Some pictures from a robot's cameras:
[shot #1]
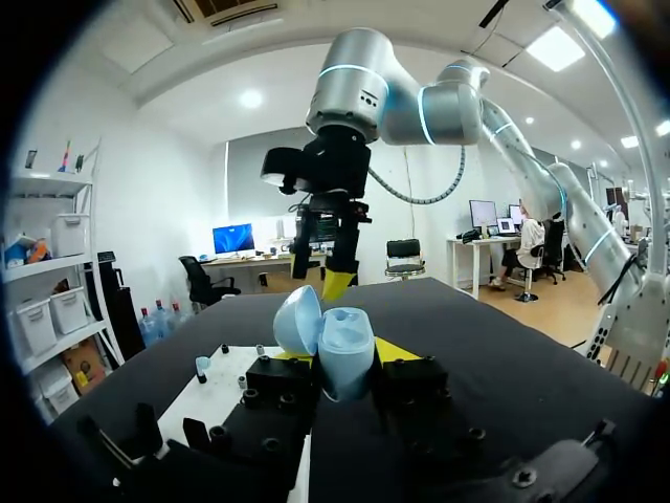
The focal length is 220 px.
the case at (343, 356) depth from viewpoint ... 0.08 m.
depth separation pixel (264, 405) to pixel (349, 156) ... 0.16 m.
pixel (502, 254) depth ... 2.70 m.
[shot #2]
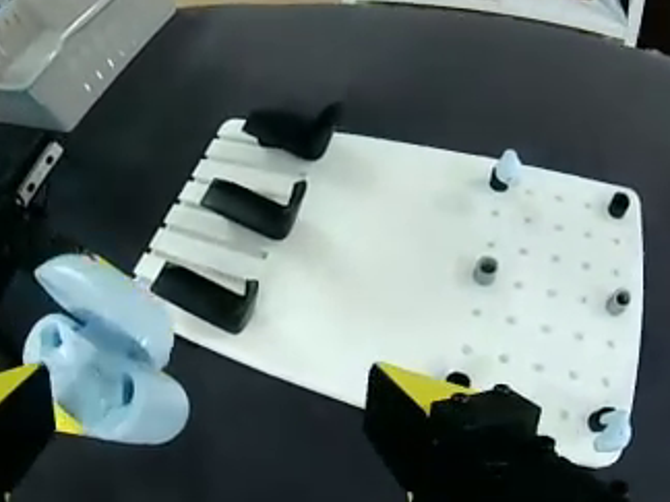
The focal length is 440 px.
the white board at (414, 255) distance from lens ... 0.23 m.
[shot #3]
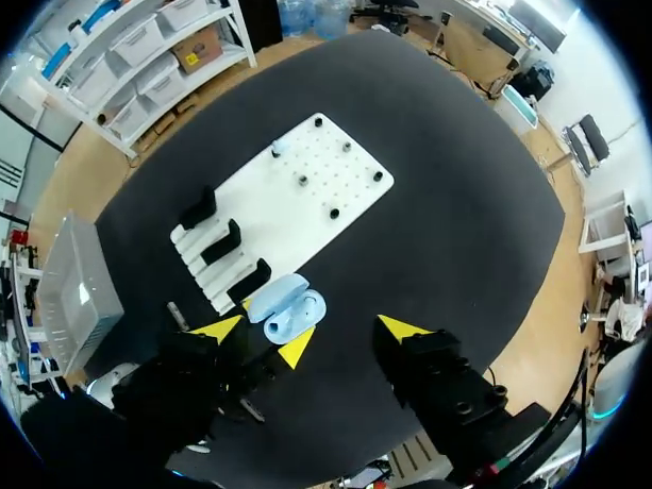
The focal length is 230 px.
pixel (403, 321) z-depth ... 0.27 m.
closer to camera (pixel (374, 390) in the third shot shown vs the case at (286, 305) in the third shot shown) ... The case at (286, 305) in the third shot shown.
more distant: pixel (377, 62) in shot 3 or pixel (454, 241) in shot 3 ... Pixel (377, 62) in shot 3.
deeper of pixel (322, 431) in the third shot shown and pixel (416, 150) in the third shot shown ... Pixel (416, 150) in the third shot shown.
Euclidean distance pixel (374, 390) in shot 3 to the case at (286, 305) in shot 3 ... 0.21 m.
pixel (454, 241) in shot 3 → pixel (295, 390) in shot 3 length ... 0.30 m.
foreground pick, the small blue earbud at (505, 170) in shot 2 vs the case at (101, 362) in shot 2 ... The case.
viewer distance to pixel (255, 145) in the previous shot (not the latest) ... 0.29 m.
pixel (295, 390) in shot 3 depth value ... 0.25 m.
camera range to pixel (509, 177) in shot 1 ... 2.59 m.
